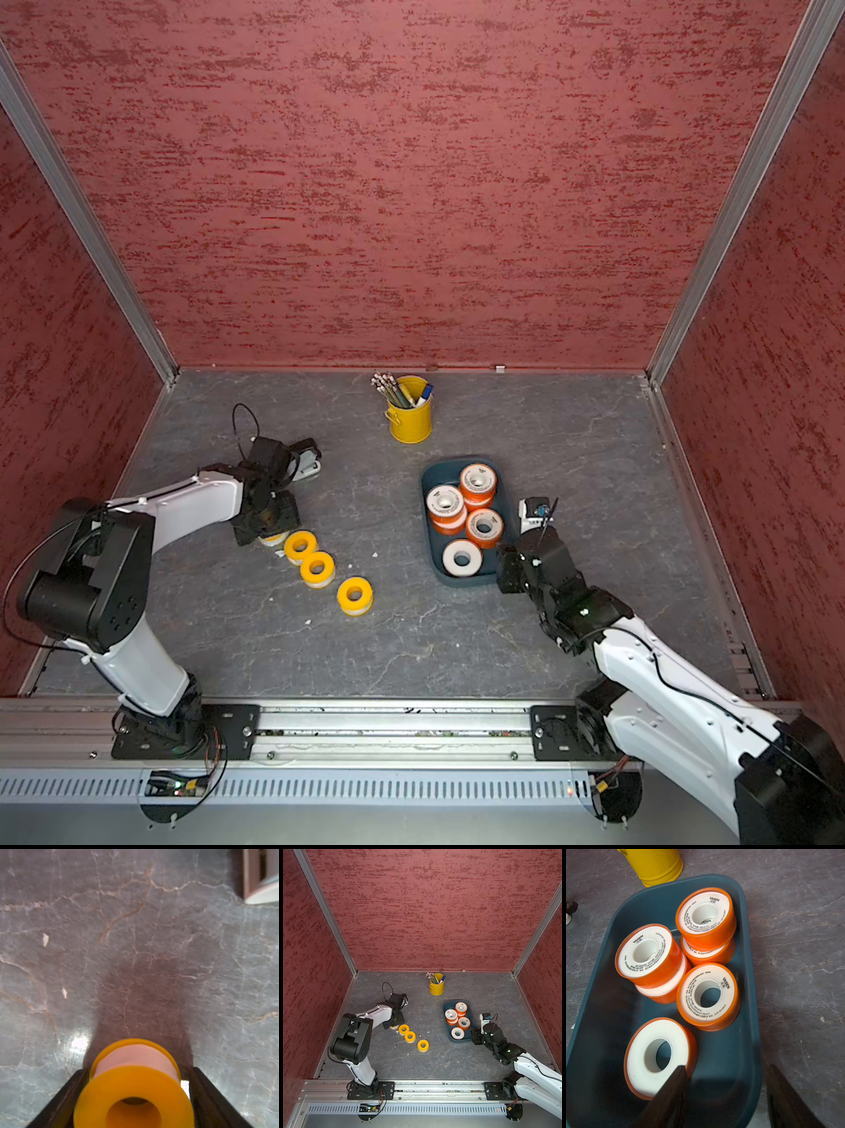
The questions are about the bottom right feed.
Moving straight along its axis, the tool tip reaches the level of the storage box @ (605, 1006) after 7.7 centimeters.
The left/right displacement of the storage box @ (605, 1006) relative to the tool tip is 12.8 centimeters to the left.
